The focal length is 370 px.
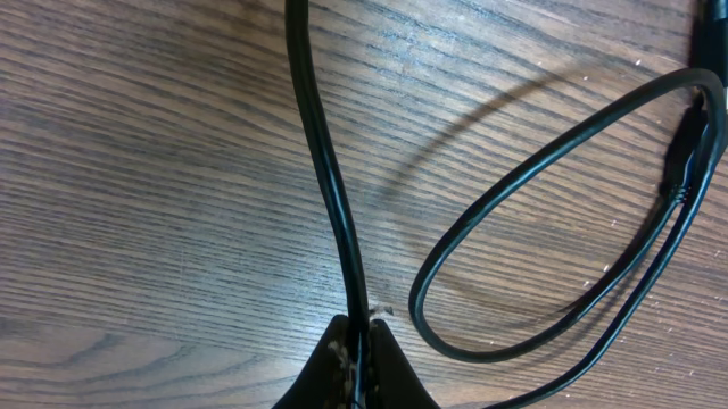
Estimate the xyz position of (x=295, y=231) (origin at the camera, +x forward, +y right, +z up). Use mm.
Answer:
(144, -27, -10)

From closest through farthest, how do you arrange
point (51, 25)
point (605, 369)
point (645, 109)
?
point (51, 25) → point (645, 109) → point (605, 369)

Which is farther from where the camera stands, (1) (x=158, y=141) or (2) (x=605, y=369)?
(2) (x=605, y=369)

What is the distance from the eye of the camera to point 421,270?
0.504ft

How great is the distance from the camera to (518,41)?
0.410 ft

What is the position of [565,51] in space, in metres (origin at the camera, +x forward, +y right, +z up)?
(0.128, 0.070, 0.054)

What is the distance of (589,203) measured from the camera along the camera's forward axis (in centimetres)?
15.2

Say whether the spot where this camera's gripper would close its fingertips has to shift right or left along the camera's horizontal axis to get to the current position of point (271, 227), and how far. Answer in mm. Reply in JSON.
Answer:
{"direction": "left", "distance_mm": 35}

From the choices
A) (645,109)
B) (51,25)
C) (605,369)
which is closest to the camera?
(51,25)

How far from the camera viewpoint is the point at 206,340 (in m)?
0.160

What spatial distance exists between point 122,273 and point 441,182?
0.426ft

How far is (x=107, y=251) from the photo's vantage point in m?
0.140

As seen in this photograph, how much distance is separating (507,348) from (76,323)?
191mm

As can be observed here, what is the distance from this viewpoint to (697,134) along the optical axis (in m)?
0.144

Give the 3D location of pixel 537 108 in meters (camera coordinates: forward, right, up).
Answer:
(0.135, 0.063, 0.036)

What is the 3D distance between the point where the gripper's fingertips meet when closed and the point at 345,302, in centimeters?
6.5

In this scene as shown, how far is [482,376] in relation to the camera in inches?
7.28

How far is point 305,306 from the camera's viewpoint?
0.158m

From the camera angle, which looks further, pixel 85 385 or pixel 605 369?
pixel 605 369

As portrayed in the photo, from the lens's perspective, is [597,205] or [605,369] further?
[605,369]

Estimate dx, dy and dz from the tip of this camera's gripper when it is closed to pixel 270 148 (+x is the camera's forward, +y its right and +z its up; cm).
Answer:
(3.6, -3.3, 5.4)

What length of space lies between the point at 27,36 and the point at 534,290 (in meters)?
0.207

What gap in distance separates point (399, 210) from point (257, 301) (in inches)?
2.79

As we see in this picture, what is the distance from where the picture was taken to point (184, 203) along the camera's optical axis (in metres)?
0.136

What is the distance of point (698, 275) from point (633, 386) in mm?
72

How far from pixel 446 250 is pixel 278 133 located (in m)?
0.078

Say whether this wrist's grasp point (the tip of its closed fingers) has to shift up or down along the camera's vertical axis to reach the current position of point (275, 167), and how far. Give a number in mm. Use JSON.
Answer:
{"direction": "up", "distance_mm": 47}
